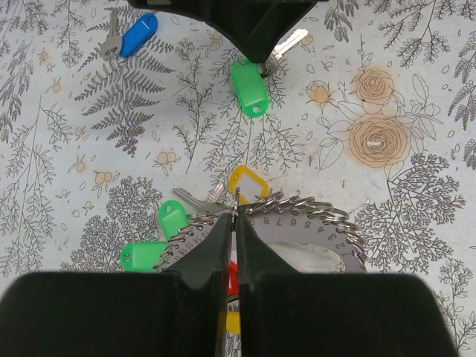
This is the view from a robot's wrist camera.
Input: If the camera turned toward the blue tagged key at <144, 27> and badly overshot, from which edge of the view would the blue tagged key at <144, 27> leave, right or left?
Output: right
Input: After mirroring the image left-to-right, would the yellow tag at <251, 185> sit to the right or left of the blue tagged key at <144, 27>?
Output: left
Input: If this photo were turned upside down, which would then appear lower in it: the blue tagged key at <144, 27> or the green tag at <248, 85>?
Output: the blue tagged key
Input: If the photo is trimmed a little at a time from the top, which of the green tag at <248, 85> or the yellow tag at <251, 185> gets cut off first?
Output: the green tag
